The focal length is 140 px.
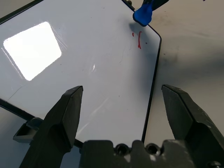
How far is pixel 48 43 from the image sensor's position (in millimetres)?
158

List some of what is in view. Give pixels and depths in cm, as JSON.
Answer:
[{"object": "eraser", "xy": [142, 15], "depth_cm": 26.2}]

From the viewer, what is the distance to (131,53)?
0.239 meters

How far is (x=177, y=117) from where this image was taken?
0.301ft

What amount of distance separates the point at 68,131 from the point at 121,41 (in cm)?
18.7

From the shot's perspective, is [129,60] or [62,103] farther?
[129,60]

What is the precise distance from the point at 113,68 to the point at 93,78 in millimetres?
40

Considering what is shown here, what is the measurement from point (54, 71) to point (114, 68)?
0.278ft

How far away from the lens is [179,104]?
8.9 centimetres

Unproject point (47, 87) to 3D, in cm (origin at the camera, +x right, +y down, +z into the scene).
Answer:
(-6.5, 0.3, 14.0)

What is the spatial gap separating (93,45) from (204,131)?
0.549 feet

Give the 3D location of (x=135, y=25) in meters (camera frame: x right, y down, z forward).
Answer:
(0.049, -0.121, 0.282)

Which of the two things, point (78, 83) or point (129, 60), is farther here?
point (129, 60)

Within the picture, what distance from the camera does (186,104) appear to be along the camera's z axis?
0.085 m

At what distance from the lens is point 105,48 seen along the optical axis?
208 millimetres

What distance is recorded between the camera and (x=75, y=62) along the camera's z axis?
0.169 m

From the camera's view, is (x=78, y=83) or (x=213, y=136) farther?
(x=78, y=83)

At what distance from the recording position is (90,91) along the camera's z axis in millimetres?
167
